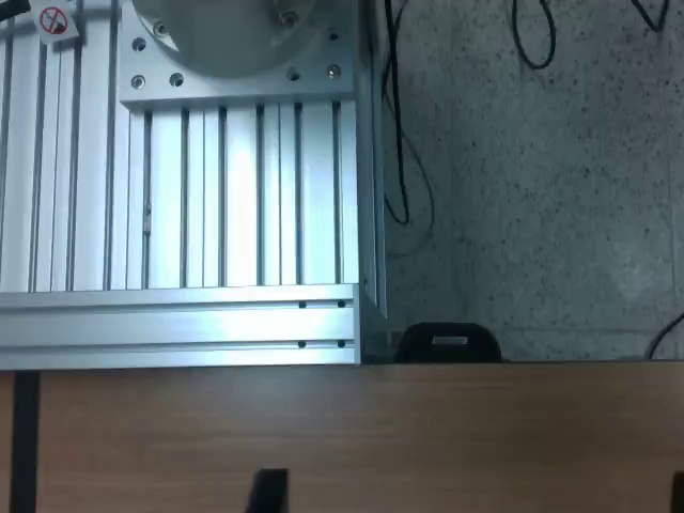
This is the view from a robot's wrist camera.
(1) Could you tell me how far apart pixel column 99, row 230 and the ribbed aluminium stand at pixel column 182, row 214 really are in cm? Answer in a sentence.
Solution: From pixel column 99, row 230 to the ribbed aluminium stand at pixel column 182, row 214 it is 6.7 cm.
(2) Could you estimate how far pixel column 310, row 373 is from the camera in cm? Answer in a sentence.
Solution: From the viewpoint of this photo, pixel column 310, row 373 is 54.3 cm away.
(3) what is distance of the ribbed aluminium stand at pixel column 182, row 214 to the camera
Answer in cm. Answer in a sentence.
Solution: Along the camera's viewing axis, the ribbed aluminium stand at pixel column 182, row 214 is 51.8 cm out.
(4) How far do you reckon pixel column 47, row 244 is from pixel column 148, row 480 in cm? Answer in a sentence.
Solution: A straight line from pixel column 47, row 244 to pixel column 148, row 480 would be 21.0 cm long.
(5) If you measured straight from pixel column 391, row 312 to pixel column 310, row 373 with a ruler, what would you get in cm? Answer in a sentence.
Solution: Pixel column 391, row 312 and pixel column 310, row 373 sit about 74.8 cm from each other.
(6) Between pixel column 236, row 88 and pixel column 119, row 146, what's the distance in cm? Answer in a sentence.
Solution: The distance of pixel column 236, row 88 from pixel column 119, row 146 is about 11.0 cm.
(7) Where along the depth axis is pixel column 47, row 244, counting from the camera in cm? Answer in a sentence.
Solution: The distance between the lens and pixel column 47, row 244 is 52.7 cm.
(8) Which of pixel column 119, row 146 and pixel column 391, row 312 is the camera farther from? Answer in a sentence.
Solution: Of the pair pixel column 119, row 146 and pixel column 391, row 312, the one farther out is pixel column 391, row 312.
